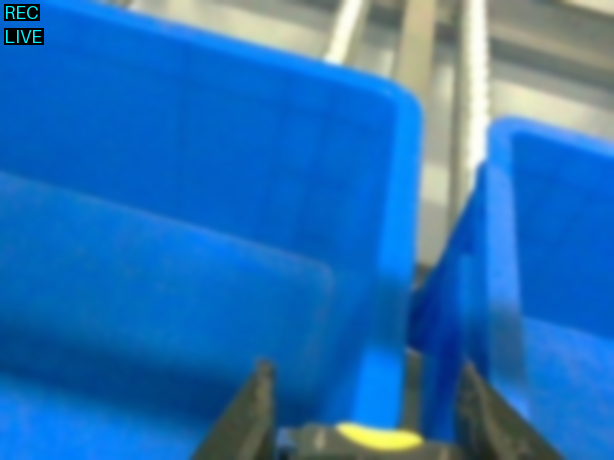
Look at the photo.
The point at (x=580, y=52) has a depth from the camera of 94.4 cm.
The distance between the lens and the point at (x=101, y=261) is 44.6 cm.
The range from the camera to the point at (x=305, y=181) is 42.4 cm.
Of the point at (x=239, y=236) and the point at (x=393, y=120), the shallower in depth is the point at (x=393, y=120).
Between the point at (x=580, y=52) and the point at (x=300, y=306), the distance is 71.5 cm.
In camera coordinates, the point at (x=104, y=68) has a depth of 39.3 cm.
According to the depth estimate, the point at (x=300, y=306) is 44.7 cm from the camera.
